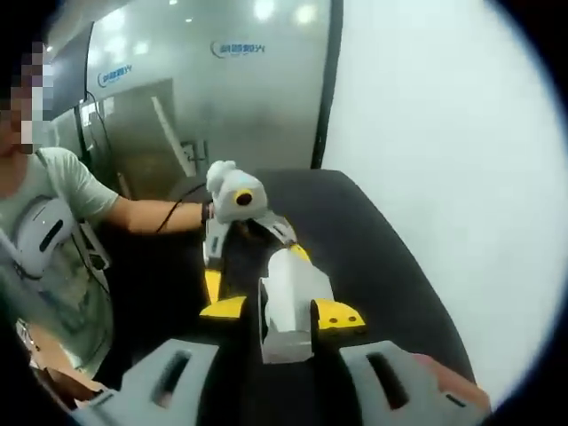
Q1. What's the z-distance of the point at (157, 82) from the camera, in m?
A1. That's 0.569 metres.

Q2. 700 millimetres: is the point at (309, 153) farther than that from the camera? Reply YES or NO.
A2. YES

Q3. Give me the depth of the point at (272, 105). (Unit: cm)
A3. 79.5 centimetres from the camera.

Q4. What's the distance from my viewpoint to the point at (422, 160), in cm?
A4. The point at (422, 160) sits about 38.0 centimetres away.

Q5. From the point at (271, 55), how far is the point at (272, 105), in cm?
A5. Estimated: 25.9 centimetres.

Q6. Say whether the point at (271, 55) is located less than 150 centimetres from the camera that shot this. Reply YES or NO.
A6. YES

